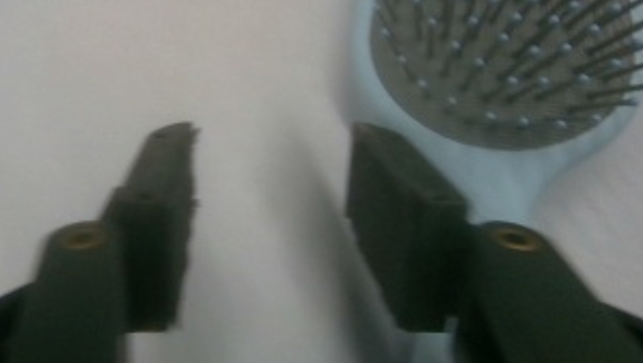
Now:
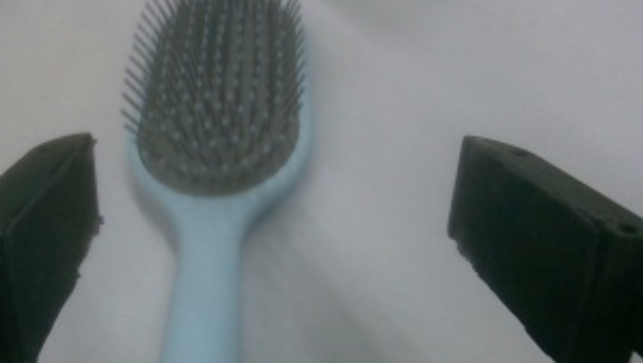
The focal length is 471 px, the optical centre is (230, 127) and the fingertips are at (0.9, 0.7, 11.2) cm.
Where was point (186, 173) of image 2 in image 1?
[455, 110]
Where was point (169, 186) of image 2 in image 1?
[422, 122]
